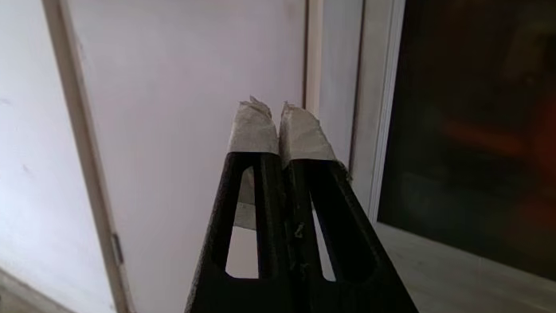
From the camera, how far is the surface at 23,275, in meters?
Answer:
Roughly 1.621 m from the viewpoint.
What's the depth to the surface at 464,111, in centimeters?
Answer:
About 49.0 cm from the camera.
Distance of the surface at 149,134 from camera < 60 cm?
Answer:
no
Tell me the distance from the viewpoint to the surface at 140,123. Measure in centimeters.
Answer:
101.2 cm.
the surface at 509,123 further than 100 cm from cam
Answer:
no
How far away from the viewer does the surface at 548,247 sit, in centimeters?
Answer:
About 50.8 cm from the camera.
